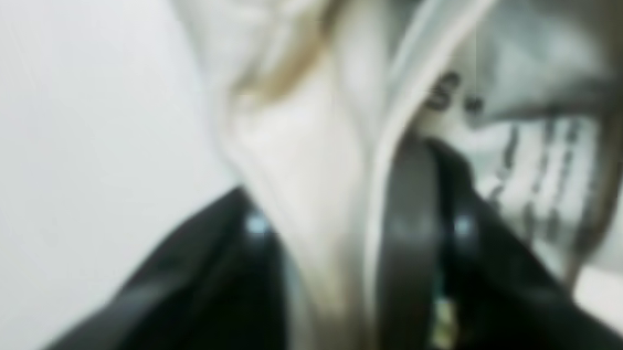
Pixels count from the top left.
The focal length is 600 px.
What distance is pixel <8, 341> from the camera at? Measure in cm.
12.3
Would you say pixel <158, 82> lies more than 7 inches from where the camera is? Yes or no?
No
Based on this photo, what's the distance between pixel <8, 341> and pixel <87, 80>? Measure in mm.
56
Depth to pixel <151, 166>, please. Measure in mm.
117
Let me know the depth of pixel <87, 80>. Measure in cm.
11.3
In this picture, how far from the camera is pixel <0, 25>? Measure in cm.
11.0
